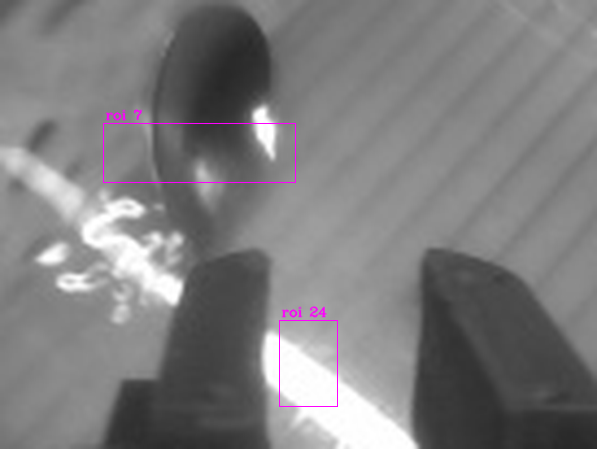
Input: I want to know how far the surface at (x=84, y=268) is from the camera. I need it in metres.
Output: 0.210m.
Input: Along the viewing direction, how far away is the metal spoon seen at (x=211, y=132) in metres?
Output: 0.216m.
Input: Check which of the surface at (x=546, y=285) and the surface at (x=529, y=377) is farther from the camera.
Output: The surface at (x=546, y=285).
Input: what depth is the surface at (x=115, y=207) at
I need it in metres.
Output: 0.216m.
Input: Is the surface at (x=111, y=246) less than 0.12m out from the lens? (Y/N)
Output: N.
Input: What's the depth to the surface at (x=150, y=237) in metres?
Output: 0.212m.
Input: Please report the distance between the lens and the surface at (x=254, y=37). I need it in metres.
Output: 0.222m.
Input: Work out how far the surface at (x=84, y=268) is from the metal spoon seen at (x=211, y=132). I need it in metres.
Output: 0.042m.
